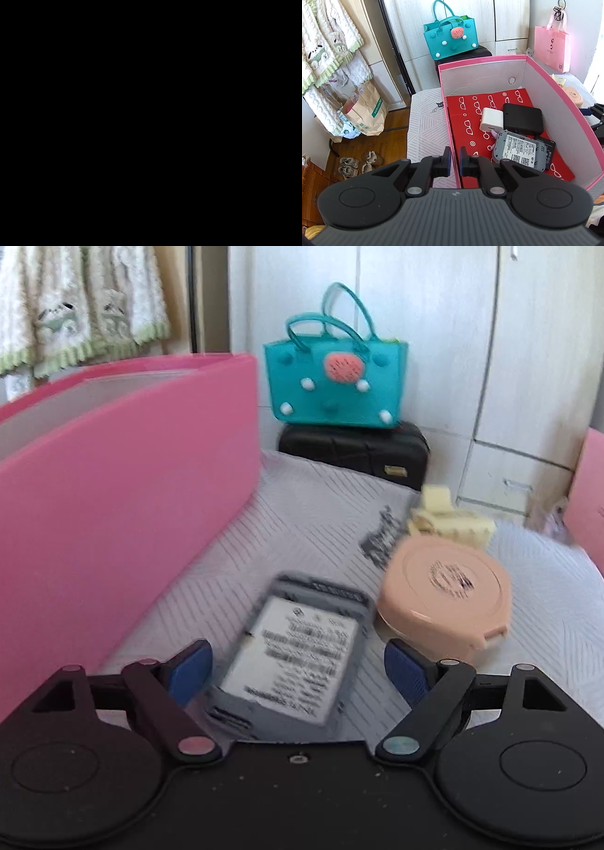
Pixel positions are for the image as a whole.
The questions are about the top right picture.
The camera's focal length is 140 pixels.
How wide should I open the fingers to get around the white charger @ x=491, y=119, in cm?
4.3cm
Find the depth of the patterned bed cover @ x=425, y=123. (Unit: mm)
307mm
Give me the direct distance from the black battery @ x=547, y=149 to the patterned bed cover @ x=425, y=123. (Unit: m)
0.262m
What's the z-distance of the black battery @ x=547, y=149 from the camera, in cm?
21.9cm
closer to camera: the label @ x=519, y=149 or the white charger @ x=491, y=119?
The label
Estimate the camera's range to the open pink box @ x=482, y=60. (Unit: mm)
270mm
